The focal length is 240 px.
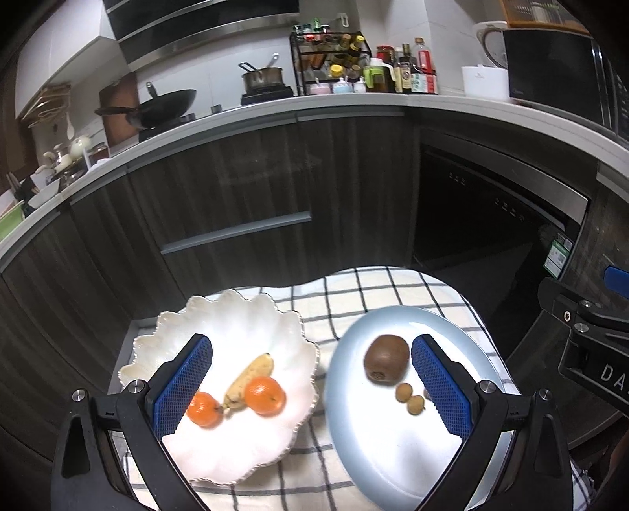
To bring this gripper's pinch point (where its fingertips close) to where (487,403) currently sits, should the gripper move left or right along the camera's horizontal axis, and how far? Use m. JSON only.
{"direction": "right", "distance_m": 0.057}

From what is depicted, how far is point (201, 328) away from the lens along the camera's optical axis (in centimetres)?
36.2

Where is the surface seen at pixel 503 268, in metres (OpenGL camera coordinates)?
(0.478, -0.005, -0.465)

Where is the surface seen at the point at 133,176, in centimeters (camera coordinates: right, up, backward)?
(-61.0, 30.8, -61.6)

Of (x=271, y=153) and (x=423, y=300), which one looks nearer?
(x=423, y=300)

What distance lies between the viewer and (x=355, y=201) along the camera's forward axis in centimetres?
83.7

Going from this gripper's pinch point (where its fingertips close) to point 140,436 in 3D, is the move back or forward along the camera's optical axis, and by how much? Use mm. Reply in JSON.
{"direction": "back", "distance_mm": 89}

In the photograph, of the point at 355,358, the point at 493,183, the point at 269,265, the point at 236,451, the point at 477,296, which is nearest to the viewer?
the point at 236,451

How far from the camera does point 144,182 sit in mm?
642

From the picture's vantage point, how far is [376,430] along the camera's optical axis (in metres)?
0.233

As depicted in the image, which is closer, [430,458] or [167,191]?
[430,458]

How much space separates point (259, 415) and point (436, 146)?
2.622 feet

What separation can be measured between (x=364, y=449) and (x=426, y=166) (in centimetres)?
80.3

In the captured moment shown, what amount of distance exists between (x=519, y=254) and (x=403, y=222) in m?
0.549

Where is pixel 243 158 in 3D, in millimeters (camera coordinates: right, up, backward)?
(-213, 337, -682)

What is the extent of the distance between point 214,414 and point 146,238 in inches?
30.64

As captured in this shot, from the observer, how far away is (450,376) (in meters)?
0.071

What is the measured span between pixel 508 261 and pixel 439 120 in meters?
0.447

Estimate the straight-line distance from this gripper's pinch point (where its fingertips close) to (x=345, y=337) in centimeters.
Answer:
21.6

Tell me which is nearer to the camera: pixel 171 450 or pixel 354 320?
pixel 171 450

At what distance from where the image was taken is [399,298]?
0.401 meters

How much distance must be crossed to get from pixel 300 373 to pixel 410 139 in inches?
31.96

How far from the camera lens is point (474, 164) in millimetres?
475

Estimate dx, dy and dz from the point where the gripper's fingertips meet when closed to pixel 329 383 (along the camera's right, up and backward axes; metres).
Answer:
(0.023, -0.111, -0.147)

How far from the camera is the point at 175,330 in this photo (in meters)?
0.341

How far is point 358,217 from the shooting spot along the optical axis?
878mm

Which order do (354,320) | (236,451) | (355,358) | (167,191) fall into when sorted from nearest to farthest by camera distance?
(236,451)
(355,358)
(354,320)
(167,191)
